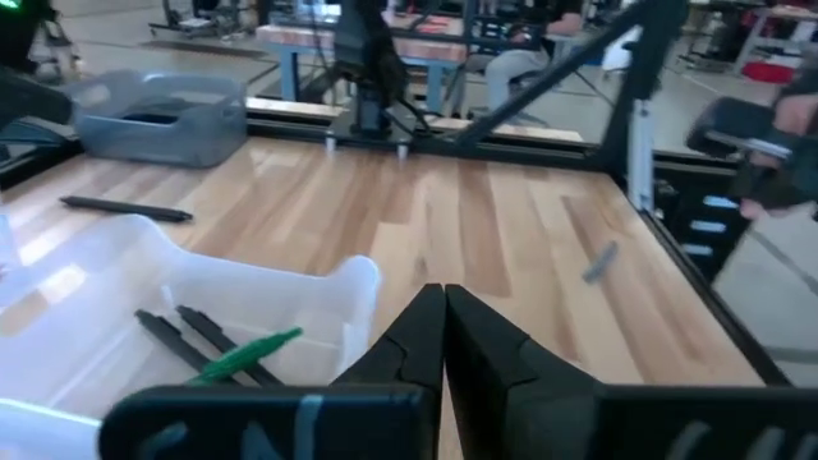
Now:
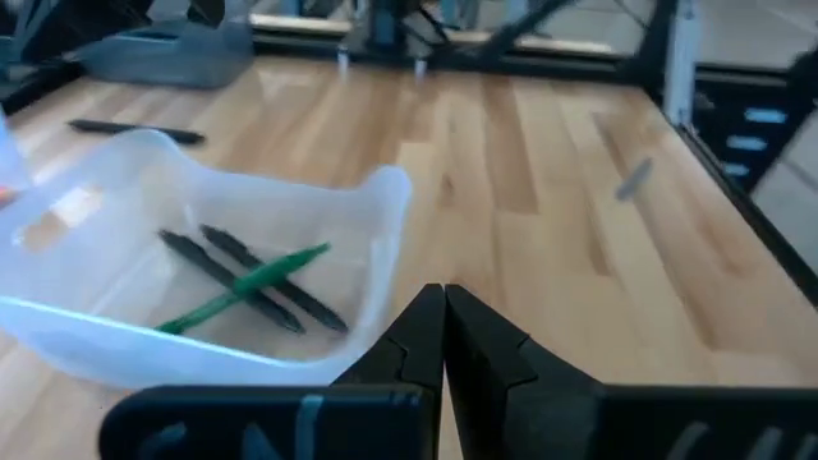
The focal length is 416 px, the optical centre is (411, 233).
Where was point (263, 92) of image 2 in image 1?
[253, 172]
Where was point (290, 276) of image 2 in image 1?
[262, 360]
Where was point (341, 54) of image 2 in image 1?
[329, 137]
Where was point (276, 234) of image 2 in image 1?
[252, 315]
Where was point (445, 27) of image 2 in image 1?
[427, 114]
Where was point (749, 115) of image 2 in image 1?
[708, 201]
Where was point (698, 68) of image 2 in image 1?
[656, 157]
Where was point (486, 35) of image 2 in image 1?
[465, 122]
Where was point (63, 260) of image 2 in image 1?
[34, 343]
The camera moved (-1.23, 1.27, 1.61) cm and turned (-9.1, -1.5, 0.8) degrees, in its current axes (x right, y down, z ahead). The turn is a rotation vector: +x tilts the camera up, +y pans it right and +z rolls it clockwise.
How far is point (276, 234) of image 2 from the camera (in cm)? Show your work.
Match in image 1: (252, 315)
Lens distortion: small
Corrected for the turn = (252, 315) rotated by (9.1, 1.5, -0.8) degrees = (268, 250)
Shift in y = 250 - 234 = 16 px
Pixels from centre = 250 - 233 = 17 px
Depth = (focal length · move down - pixels from centre · move ahead) / shift = (416 · 1.27 - 17 · 1.61) / 16 = (528.32 - 27.37) / 16 = 500.95 / 16 = 31.3 cm
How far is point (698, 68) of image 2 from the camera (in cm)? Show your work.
Match in image 1: (656, 157)
Lens distortion: small
Corrected for the turn = (656, 157) rotated by (9.1, 1.5, -0.8) degrees = (681, 80)
Shift in x = 681 - 698 = -17 px
Pixels from centre = 681 - 411 = 270 px
Depth = (focal length · move right - pixels from centre · move ahead) / shift = (416 · (-1.23) - 270 · 1.61) / (-17) = (-511.68 - 434.7) / (-17) = -946.38 / (-17) = 55.7 cm
